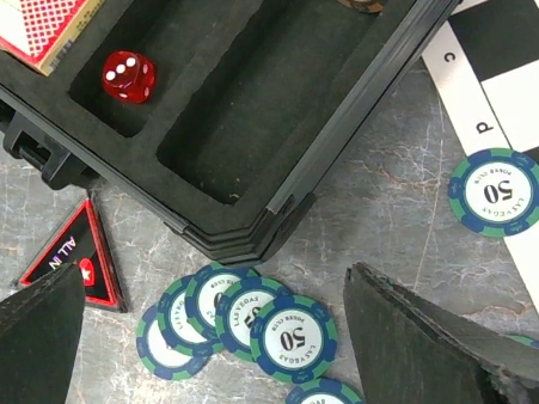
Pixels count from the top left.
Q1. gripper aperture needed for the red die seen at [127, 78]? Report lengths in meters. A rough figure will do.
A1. 0.02

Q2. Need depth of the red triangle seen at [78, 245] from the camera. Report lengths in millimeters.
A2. 275

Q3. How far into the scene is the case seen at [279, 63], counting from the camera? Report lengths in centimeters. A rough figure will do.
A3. 23

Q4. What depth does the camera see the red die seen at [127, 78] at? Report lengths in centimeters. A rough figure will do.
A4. 22

